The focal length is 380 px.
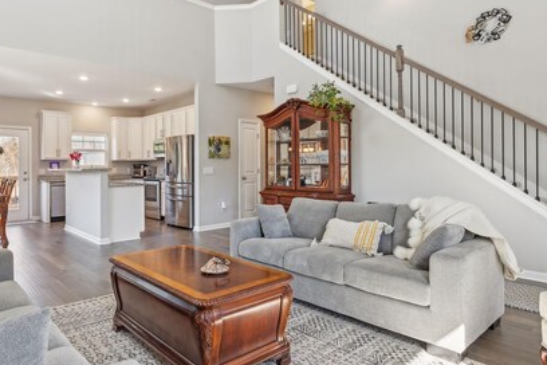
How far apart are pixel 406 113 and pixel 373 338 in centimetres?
377

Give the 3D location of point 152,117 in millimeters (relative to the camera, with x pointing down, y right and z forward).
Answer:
(-1533, -2860, 8682)

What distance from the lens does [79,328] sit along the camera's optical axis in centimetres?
269

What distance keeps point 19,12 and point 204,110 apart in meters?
3.12

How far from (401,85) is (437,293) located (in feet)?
10.8

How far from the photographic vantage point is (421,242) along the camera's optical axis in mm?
2902

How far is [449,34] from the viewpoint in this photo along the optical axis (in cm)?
528

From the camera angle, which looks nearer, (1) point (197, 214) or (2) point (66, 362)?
(2) point (66, 362)

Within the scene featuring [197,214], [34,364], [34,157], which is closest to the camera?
[34,364]

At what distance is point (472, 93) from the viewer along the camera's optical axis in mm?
4645

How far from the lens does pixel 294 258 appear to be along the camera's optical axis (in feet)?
10.5

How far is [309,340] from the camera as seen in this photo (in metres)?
2.68

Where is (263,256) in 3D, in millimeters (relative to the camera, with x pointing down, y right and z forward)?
(657, -104, 3463)

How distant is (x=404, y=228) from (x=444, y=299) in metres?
0.87

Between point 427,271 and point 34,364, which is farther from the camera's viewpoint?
point 427,271

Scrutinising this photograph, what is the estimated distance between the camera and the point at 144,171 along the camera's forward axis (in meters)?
9.18

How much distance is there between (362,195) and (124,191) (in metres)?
3.53

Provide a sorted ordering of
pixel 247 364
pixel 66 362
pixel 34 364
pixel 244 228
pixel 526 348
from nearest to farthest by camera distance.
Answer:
pixel 34 364 → pixel 66 362 → pixel 247 364 → pixel 526 348 → pixel 244 228

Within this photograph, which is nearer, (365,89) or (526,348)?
(526,348)

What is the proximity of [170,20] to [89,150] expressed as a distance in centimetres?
424

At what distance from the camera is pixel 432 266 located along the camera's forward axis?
2530 mm

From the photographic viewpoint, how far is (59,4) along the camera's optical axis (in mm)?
4853

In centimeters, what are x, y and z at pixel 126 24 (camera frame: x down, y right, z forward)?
(-241, -225, 556)
